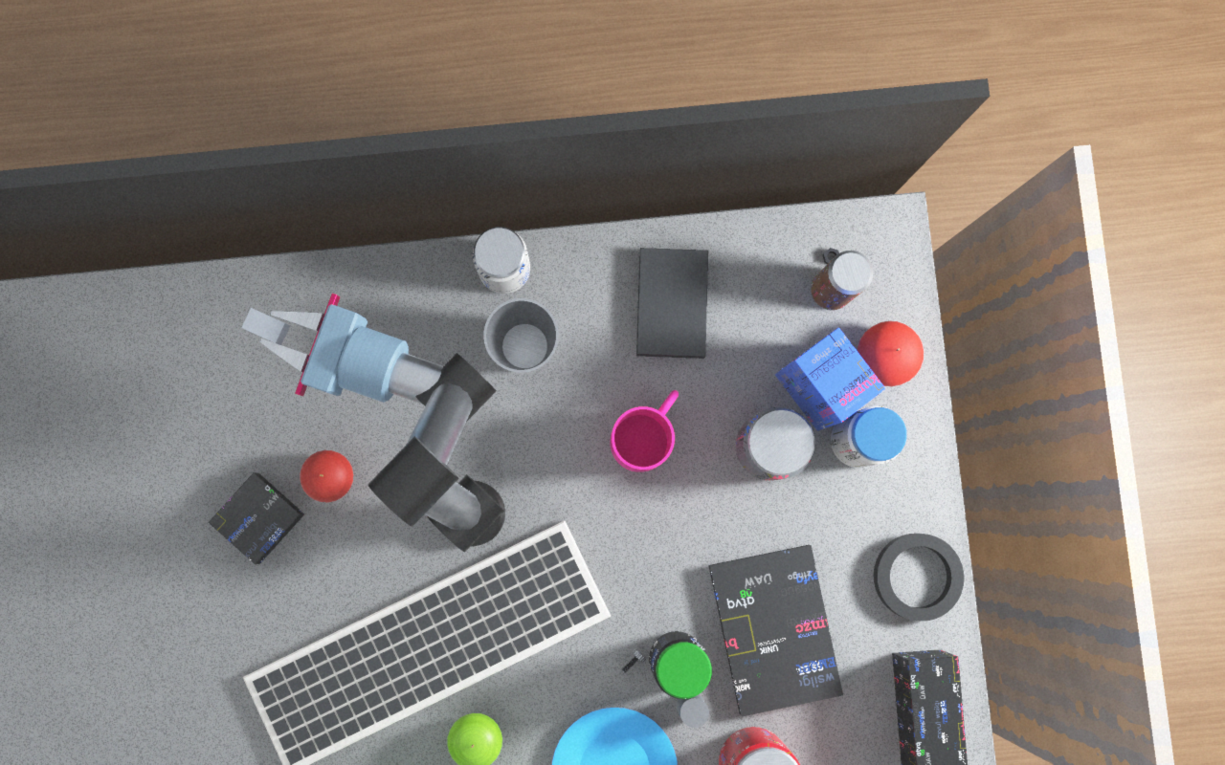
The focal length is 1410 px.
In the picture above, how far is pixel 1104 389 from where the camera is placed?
1656 millimetres

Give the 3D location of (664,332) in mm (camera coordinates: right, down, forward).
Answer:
(65, -63, 1754)

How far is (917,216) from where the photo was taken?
70.72 inches

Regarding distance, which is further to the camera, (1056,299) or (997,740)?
(997,740)

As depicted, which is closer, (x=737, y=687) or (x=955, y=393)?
(x=737, y=687)

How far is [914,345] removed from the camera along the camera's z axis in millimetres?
1711

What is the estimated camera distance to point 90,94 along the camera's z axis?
2477mm

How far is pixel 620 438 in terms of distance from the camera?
1757 mm

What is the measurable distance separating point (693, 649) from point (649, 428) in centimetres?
29.5

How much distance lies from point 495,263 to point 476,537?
322mm

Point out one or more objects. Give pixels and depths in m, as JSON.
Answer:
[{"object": "jar", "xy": [775, 444], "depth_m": 1.655}, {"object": "book", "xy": [775, 630], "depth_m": 1.721}]

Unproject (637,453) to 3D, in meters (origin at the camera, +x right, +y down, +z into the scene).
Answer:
(0.032, 0.089, 1.756)

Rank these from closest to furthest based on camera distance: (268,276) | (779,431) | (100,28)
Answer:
(779,431)
(268,276)
(100,28)

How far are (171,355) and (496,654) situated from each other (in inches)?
21.66

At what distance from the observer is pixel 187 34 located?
249.1cm

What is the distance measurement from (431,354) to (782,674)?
58.7cm

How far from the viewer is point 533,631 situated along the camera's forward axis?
1720 millimetres

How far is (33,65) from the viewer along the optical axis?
2.480 meters
